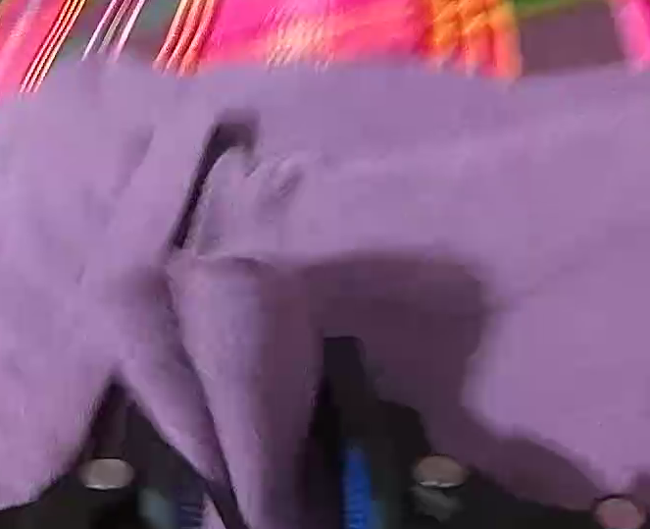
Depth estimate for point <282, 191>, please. 14.8 cm
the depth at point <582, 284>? 11.1 cm
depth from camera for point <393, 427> 8.7 cm
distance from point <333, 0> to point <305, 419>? 15.5 cm
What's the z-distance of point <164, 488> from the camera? 7.8 cm
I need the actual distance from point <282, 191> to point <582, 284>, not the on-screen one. 7.5 cm
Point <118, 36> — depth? 27.4 cm
